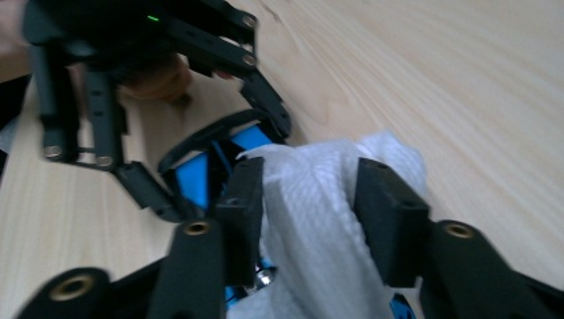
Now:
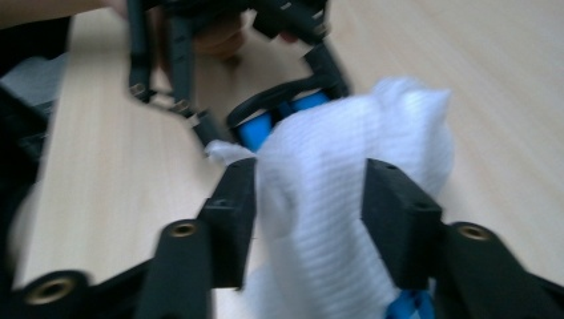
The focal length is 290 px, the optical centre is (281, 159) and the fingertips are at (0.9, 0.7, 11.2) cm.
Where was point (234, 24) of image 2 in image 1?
[170, 67]
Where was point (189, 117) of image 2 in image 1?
[116, 172]
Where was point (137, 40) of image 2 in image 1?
[47, 100]
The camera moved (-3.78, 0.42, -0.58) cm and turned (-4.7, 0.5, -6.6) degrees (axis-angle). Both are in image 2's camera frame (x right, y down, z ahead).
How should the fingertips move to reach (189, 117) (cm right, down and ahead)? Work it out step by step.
Match in image 1: (116, 172)
Lens distortion: small
With the camera's turn undone = (116, 172) rotated by (4.7, -0.5, 6.6) degrees = (113, 129)
Parallax in x = 113 - 189 = -76 px
Pixels from centre = 113 - 281 = -168 px
Depth = (focal length × move right - pixels from centre × move ahead) / parallax = (290 × (-3.78) - (-168) × (-0.58)) / (-76) = (-1096.2 - 97.44) / (-76) = -1193.64 / (-76) = 15.7 cm
Right of the camera = (x - centre x) × depth / focal length = (189 - 281) × 15.7 / 290 = -5.0 cm
Down from the camera = (y - centre y) × depth / focal length = (117 - 159) × 15.7 / 290 = -2.3 cm
From the fingertips = (right, down, depth) - fingertips = (-5.0, -2.3, 15.7) - (0.9, 0.7, 11.2) = (-5.9, -3.0, 4.5) cm
Would closing now pinch that exact spot? no
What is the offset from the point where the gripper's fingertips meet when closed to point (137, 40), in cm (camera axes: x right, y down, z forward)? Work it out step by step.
Match in image 1: (47, 100)
Lens distortion: small
With the camera's turn undone = (47, 100) rotated by (4.7, -0.5, 6.6) degrees = (47, 46)
Parallax in x = 47 - 137 = -90 px
Pixels from centre = 47 - 281 = -234 px
Depth = (focal length × move right - pixels from centre × move ahead) / parallax = (290 × (-3.78) - (-234) × (-0.58)) / (-90) = (-1096.2 - 135.72) / (-90) = -1231.92 / (-90) = 13.7 cm
Right of the camera = (x - centre x) × depth / focal length = (137 - 281) × 13.7 / 290 = -6.8 cm
Down from the camera = (y - centre y) × depth / focal length = (40 - 159) × 13.7 / 290 = -5.6 cm
From the fingertips = (right, down, depth) - fingertips = (-6.8, -5.6, 13.7) - (0.9, 0.7, 11.2) = (-7.7, -6.3, 2.5) cm
Would closing now pinch that exact spot? no
